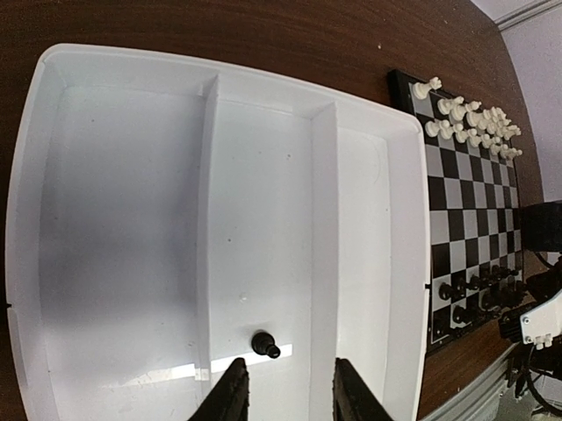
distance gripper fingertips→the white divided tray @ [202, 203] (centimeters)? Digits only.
11.1
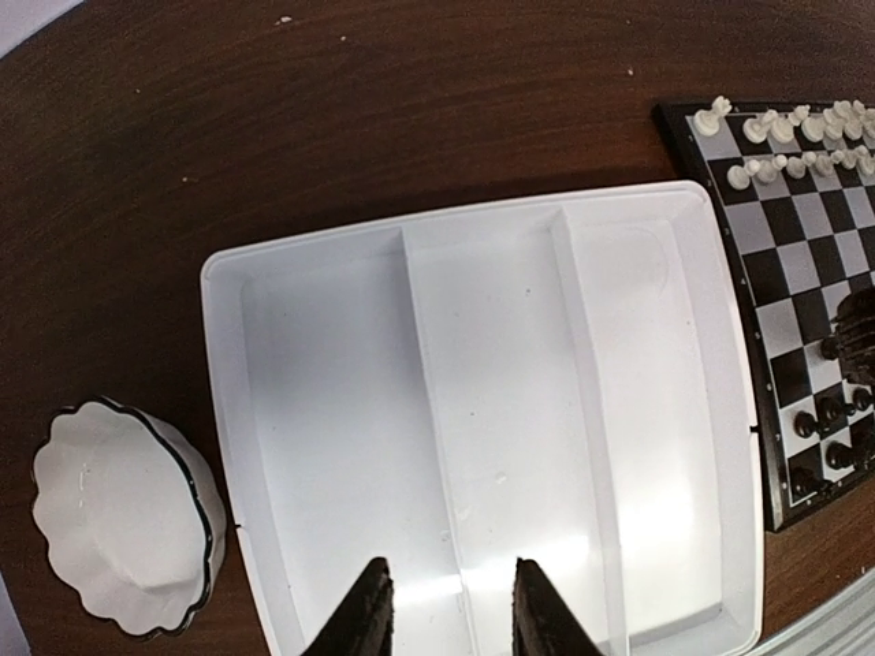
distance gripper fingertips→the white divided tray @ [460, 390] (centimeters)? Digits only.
14.9
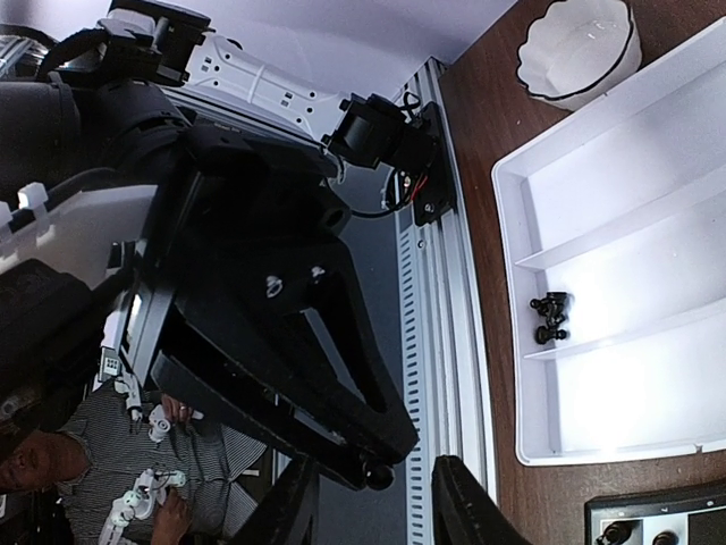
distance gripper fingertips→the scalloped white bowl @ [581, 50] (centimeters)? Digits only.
42.1
